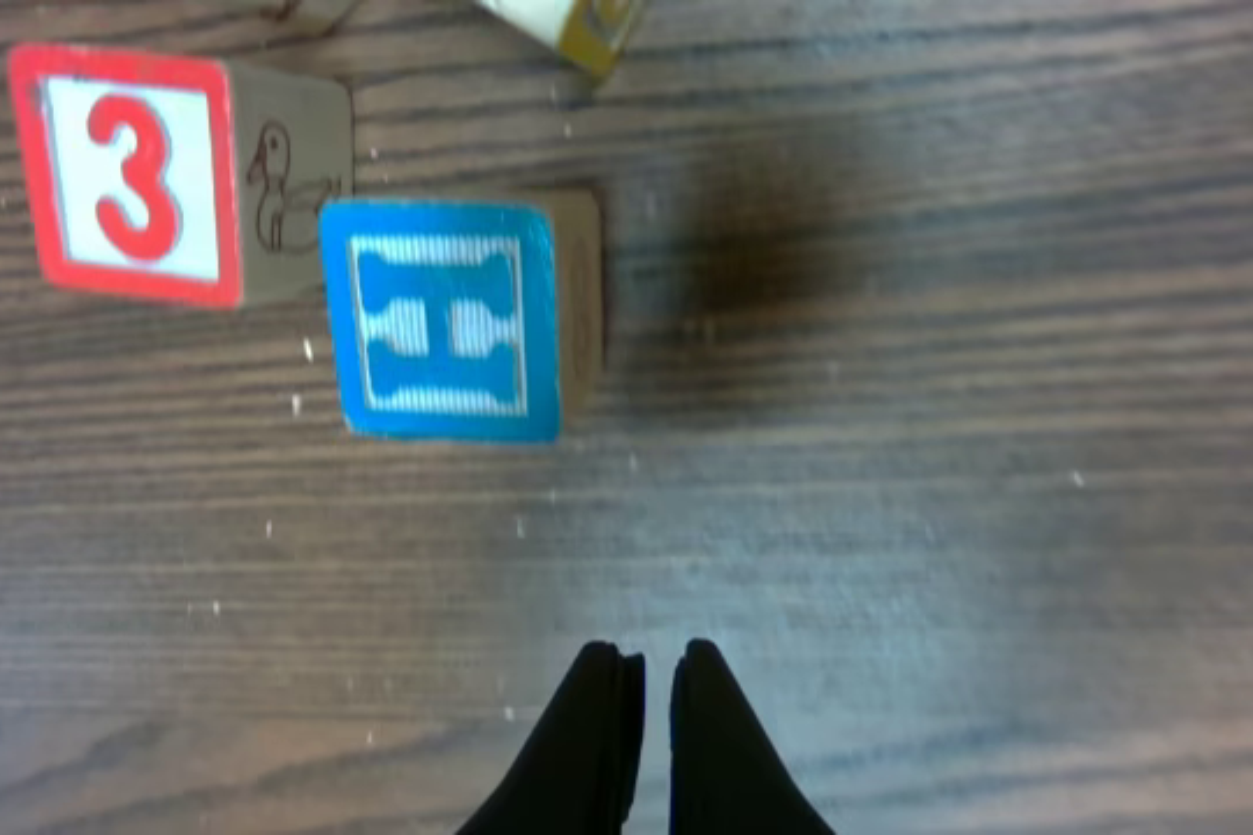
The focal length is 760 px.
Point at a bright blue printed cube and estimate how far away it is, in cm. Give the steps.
Position in the image: (460, 277)
Edges: (460, 200), (460, 439)
Size in pixels = 439 − 200 = 239 px
Actual size ≈ 3.0 cm
Distance = focal length × actual size / size in pixels = 760 × 3.0 / 239 = 9.5 cm
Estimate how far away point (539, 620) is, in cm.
14.2
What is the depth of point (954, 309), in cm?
11.4
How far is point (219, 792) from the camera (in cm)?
17.0
